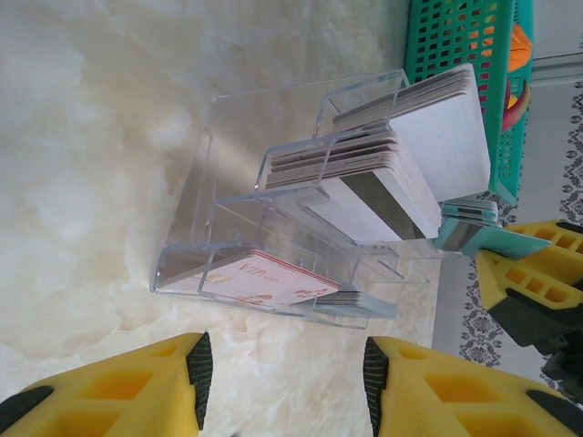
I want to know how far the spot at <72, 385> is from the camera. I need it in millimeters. 64 millimeters.
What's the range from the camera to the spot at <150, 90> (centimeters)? 15.6 centimeters.
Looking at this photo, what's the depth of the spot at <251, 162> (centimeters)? 21.3 centimeters.
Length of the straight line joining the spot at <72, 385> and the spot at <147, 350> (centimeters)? 1.7 centimeters.
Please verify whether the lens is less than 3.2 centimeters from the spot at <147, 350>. No.
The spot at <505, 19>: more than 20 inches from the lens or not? No.
